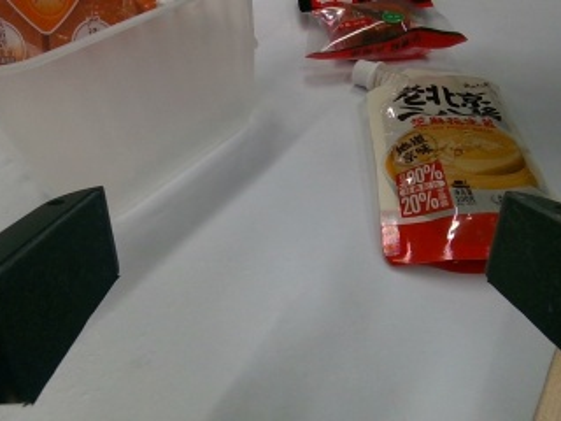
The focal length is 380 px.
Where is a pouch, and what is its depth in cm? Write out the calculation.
Pixel: (453, 165)
Endpoints: (377, 174), (524, 151)
Span in the image = √((524 − 377)² + (174 − 151)²) = 149 px
Actual span ≈ 7.8 cm
Distance from the camera = focal length × actual span ÷ span in the image = 380 × 7.8 ÷ 149 = 19.9 cm
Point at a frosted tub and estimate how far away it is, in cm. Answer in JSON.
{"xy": [121, 106], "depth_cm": 16.7}
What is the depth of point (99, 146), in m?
0.171
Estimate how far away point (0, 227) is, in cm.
20.3
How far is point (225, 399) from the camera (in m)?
0.142
